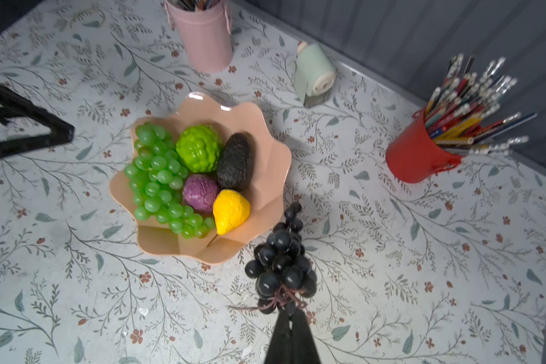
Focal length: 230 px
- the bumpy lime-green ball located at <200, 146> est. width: 60 millimeters
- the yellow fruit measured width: 52 millimeters
